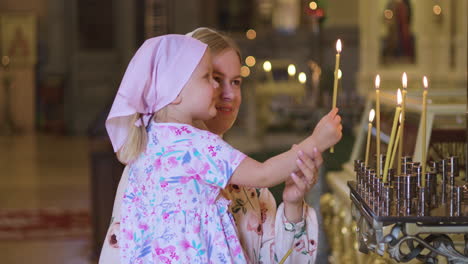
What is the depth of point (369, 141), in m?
2.790
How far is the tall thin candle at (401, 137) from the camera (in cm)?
259.4
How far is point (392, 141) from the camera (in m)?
2.486
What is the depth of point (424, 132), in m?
2.479
